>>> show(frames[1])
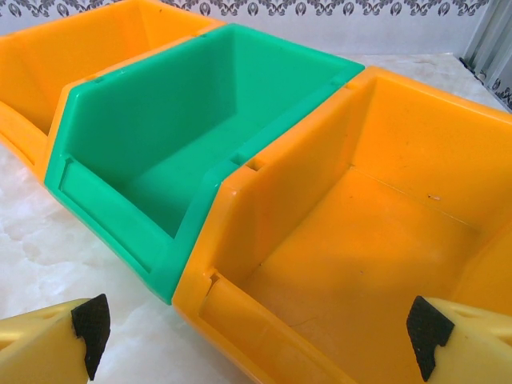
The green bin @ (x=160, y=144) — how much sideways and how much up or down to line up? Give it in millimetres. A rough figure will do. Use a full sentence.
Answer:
In the plane at right angles to the fingers, the tool must move to align with the green bin @ (x=160, y=144) by 74 mm to the left and 3 mm up.
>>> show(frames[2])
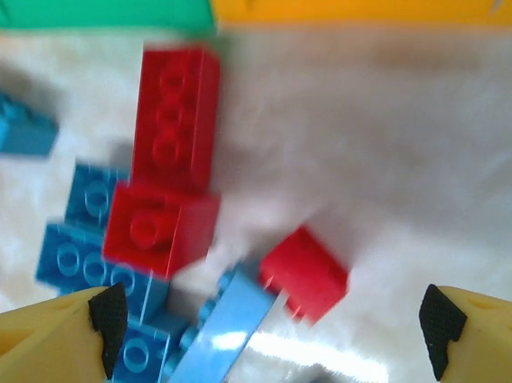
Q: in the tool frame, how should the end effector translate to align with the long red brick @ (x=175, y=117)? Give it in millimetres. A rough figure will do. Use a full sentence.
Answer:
Depth aside, aligning with the long red brick @ (x=175, y=117) needs a move of 44 mm to the left and 23 mm up.
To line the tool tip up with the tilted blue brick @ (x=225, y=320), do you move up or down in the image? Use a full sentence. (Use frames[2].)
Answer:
In the gripper's camera frame, the direction toward the tilted blue brick @ (x=225, y=320) is down.
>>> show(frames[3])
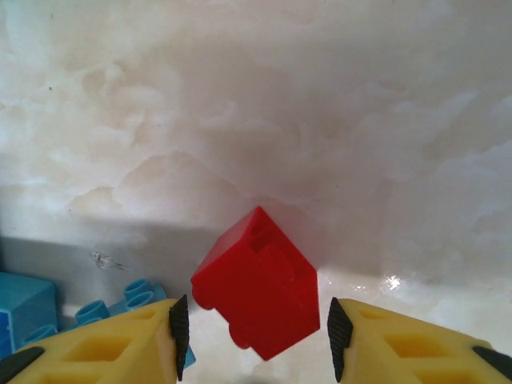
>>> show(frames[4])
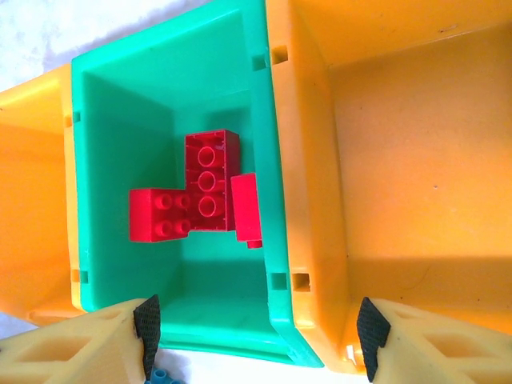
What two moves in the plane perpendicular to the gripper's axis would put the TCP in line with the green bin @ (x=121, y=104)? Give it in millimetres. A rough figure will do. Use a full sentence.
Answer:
In its own frame, the gripper should go toward the green bin @ (x=121, y=104) by 85 mm to the left and 38 mm up.
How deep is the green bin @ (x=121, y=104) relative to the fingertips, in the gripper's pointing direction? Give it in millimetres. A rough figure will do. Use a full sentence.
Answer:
In the gripper's forward direction, the gap from the tips to the green bin @ (x=121, y=104) measures 134 mm.
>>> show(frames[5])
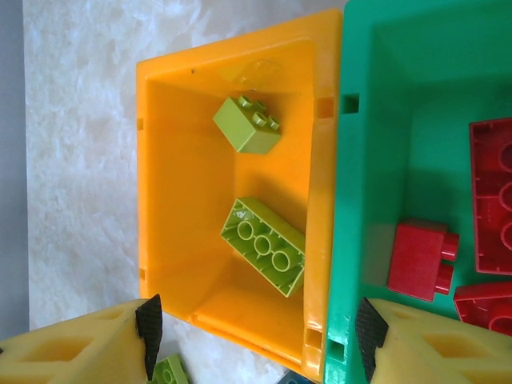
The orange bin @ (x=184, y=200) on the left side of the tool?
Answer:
Yes
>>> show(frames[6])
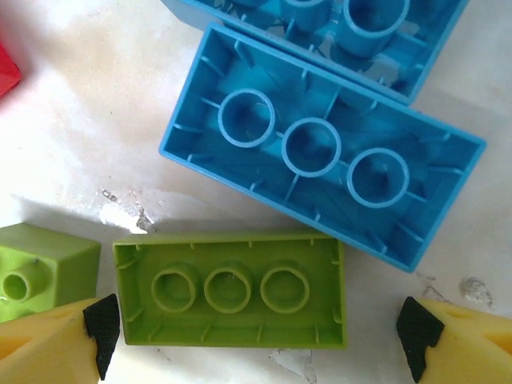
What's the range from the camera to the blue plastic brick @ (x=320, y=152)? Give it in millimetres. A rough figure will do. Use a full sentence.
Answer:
The depth at the blue plastic brick @ (x=320, y=152) is 86 mm.
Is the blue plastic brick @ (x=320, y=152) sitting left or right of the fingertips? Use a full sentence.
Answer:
To reach the blue plastic brick @ (x=320, y=152), the hand has to go right.
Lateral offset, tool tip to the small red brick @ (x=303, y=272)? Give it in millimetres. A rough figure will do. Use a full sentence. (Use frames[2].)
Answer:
The side offset from the fingertips to the small red brick @ (x=303, y=272) works out to 13 mm to the right.
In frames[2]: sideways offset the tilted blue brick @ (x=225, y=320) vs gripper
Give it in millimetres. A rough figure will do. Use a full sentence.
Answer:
In the left-right direction, the tilted blue brick @ (x=225, y=320) is displaced from the claw by 19 mm to the left.
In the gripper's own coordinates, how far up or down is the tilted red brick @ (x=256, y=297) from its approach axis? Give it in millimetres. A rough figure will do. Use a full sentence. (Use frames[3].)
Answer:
In the wrist view, the vertical jog that puts the tool tip in line with the tilted red brick @ (x=256, y=297) is 10 mm up.
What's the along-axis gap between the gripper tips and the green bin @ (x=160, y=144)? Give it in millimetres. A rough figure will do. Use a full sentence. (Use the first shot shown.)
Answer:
In the gripper's forward direction, the gap from the tips to the green bin @ (x=160, y=144) measures 167 mm.
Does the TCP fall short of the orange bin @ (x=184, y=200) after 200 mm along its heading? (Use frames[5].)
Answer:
No
